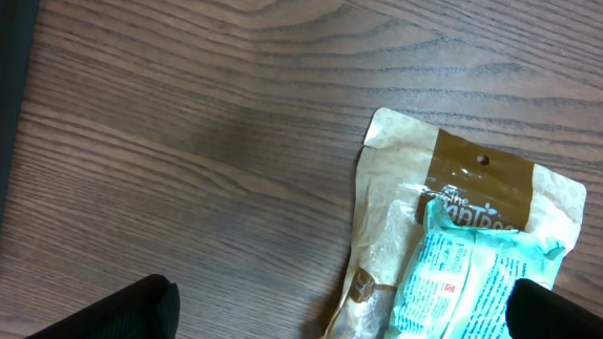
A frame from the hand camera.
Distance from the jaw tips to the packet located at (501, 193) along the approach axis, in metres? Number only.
0.115
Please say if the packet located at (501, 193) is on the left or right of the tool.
right
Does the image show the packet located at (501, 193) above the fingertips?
yes
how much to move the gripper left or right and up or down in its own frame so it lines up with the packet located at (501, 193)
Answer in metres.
0.103 right; 0.031 down
